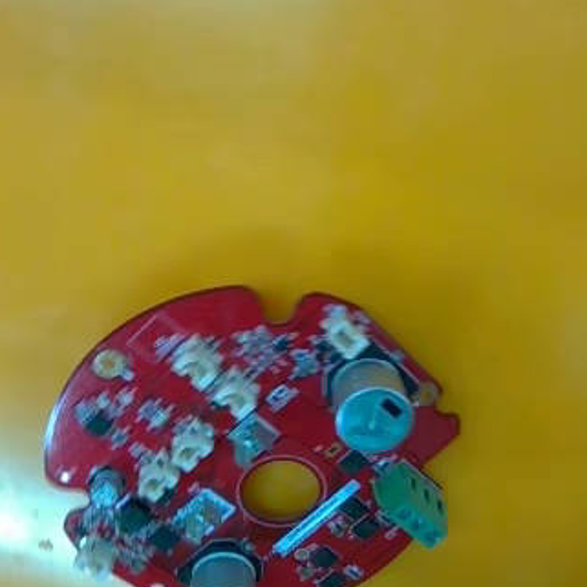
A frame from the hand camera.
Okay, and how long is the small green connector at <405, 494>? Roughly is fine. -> 2 cm.
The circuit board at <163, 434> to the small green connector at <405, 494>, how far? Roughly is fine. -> 6 cm.
